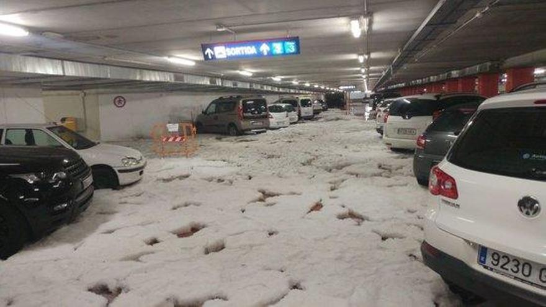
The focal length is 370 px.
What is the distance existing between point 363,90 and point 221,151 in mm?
43632

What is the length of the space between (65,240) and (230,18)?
13.9ft

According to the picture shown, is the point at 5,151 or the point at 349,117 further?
the point at 349,117

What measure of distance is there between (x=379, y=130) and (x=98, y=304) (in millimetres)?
13060

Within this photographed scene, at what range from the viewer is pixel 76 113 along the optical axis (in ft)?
57.3

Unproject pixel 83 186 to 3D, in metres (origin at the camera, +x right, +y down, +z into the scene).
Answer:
(-2.61, 0.46, 5.13)

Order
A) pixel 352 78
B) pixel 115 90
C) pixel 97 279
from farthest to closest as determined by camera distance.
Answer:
pixel 352 78
pixel 115 90
pixel 97 279

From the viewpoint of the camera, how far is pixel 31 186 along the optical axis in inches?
169

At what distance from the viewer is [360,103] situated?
1922 inches

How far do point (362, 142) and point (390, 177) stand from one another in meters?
5.81

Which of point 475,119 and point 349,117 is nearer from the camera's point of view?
point 475,119

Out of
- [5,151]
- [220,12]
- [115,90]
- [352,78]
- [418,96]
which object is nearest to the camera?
[5,151]

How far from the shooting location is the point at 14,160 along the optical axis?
4.50 m

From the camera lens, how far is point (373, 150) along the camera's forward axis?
1121 centimetres

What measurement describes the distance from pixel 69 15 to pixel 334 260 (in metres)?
5.10

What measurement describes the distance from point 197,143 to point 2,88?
6527 millimetres

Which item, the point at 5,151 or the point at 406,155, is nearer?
the point at 5,151

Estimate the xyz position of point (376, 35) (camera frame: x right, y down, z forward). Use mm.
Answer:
(2374, -2707, 8523)

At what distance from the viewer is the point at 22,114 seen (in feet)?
37.3

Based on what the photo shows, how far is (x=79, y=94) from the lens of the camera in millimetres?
17391

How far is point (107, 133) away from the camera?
1758 centimetres

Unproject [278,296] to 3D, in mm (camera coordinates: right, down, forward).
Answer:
(45, 1223, 3184)

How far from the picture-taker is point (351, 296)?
3.13 m
